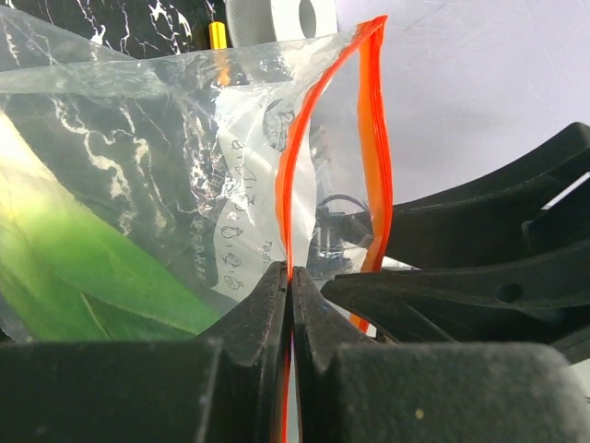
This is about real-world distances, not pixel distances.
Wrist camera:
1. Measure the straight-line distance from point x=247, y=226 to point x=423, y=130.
About 54.2 cm, straight-line.
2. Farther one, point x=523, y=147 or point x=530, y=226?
That's point x=523, y=147.
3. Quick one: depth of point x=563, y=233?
Estimated at 16.6 cm.
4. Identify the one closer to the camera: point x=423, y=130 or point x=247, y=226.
Point x=247, y=226 is nearer.
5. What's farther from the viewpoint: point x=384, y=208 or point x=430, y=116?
Point x=430, y=116 is further away.
